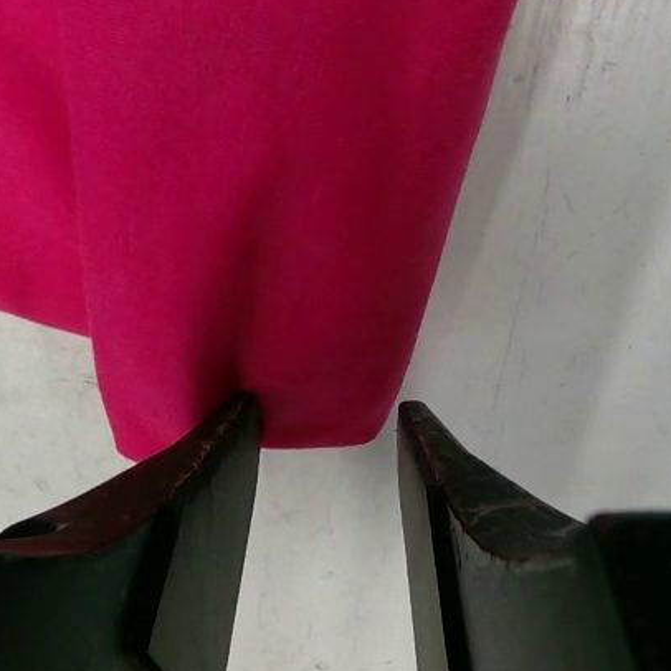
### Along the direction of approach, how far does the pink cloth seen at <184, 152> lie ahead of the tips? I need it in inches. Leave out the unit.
0.5

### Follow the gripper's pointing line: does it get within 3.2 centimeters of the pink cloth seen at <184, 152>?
No

